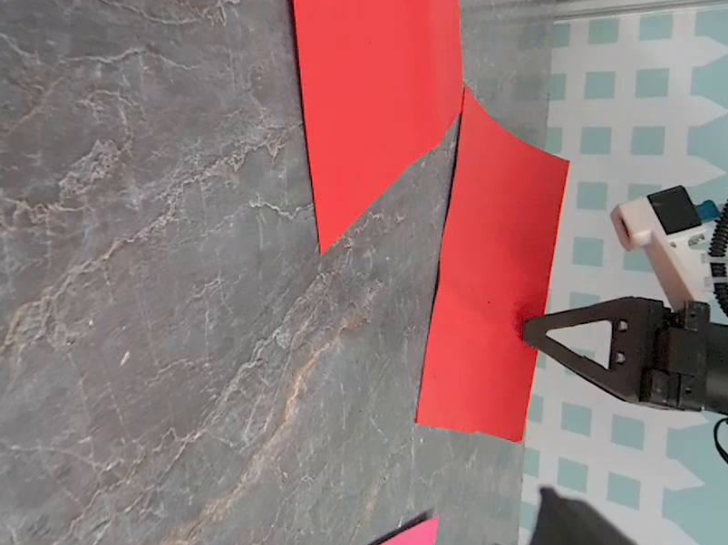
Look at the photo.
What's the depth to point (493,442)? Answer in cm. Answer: About 59.1cm
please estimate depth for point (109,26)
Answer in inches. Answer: About 5.6in
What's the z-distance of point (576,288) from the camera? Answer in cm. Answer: About 78.6cm
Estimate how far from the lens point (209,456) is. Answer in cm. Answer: About 20.6cm
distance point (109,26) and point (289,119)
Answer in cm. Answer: About 9.4cm
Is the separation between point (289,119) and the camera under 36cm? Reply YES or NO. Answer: YES
